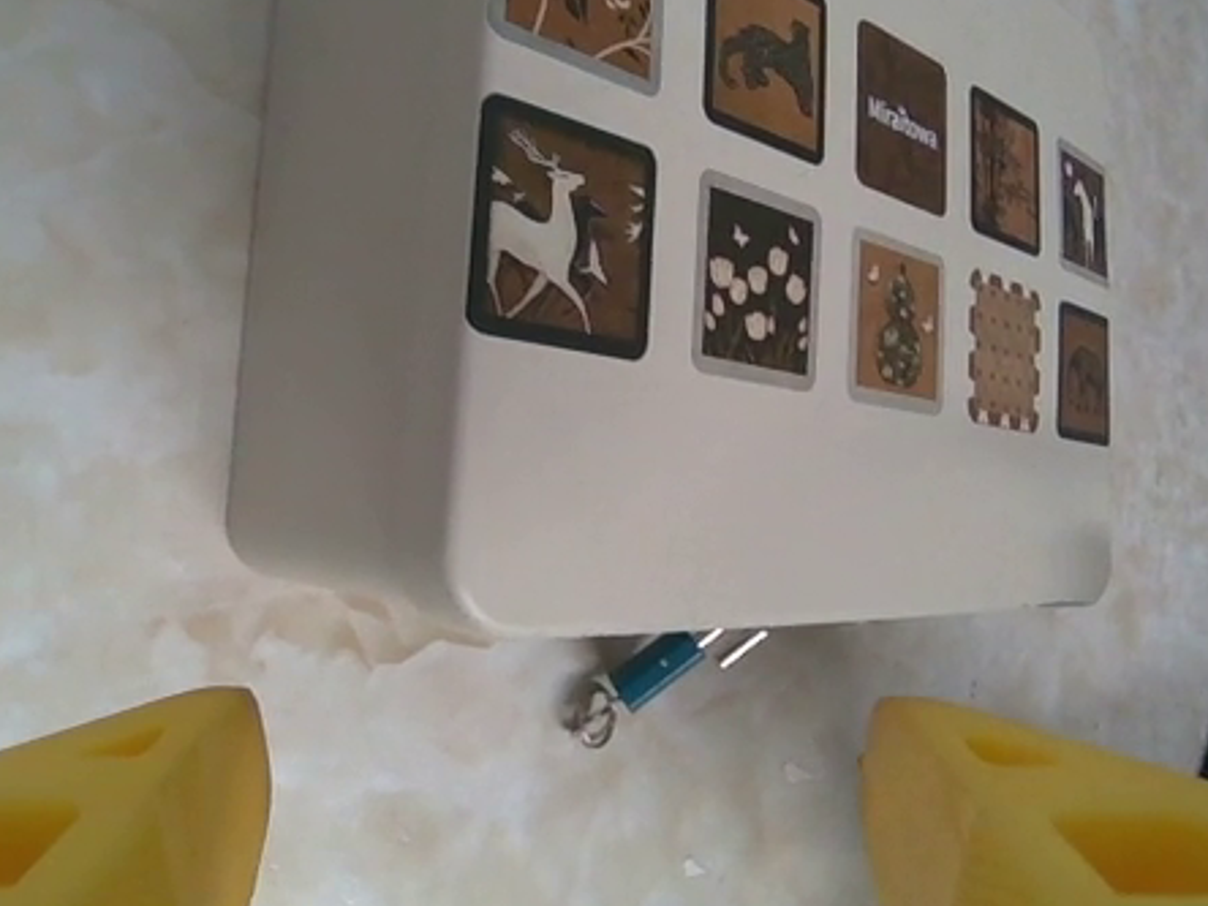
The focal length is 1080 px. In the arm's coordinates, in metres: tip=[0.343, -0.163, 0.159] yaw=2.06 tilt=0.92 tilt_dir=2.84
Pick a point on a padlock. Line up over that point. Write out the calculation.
Padlock: at (657, 670)
Going straight down, the gripper lands at: (28, 614)
Error right in the image ≈ 0.151 m
Error up in the image ≈ -0.021 m
Image right, in the arm's axes = (cos(yaw), sin(yaw)) = (cos(2.06), sin(2.06)) = (-0.470, 0.883)
Image up, in the arm's axes = (-sin(yaw), cos(yaw)) = (-0.883, -0.470)
Move = error right × image right + error up × image up = 0.151 × (-0.470, 0.883) + (-0.021) × (-0.883, -0.470) = (-0.052, 0.143) m
New position = tip + move = (0.343, -0.163) + (-0.052, 0.143) = (0.291, -0.020) m
Length of the move = √((-0.052)² + 0.143²) = 0.152 m
Lined up already (within 0.02 m)? 0.152 ≥ 0.02, so no
